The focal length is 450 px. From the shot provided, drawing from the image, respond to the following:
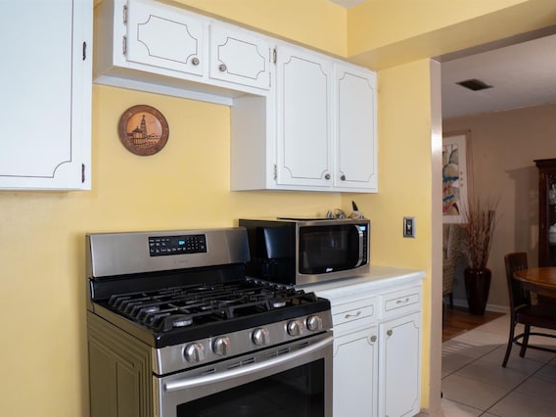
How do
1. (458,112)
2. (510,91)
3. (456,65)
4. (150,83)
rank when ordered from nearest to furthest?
(150,83), (456,65), (510,91), (458,112)

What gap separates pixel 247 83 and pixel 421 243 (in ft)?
4.32

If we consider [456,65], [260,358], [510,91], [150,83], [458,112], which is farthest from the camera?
[458,112]

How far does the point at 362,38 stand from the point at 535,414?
2419mm

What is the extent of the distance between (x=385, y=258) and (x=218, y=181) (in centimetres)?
114

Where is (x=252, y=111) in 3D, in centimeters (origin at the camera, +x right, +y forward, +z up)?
(-13, 225, 49)

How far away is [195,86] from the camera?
2.05 m

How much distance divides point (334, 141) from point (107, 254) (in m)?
1.32

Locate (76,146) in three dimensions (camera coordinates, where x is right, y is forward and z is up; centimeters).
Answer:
(-71, 158, 22)

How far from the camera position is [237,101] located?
2.32 meters

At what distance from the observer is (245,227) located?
2.29m

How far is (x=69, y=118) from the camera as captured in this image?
156cm

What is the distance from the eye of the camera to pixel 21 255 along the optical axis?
170cm

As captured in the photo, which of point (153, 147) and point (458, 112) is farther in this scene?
point (458, 112)

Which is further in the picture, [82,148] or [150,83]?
[150,83]

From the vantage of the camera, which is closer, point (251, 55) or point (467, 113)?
point (251, 55)

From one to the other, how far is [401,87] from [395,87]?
38 mm

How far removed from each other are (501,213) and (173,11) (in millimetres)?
4423

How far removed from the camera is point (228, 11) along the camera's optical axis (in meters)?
2.00

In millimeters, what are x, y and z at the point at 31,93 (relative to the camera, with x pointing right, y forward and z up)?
(-814, 1486, 380)

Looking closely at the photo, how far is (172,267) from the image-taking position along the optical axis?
6.44ft

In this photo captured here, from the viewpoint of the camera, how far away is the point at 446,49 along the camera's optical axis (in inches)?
93.6

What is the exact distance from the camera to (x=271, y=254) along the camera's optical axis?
2174mm
